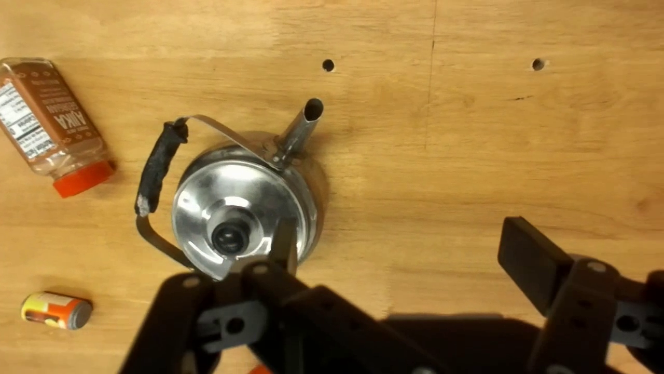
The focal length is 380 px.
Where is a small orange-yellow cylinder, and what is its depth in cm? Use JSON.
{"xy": [56, 310], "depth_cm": 35.8}
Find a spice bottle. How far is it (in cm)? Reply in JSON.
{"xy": [52, 114], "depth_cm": 28.3}
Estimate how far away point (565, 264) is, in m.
0.124
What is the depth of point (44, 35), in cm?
30.0
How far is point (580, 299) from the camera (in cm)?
9.2
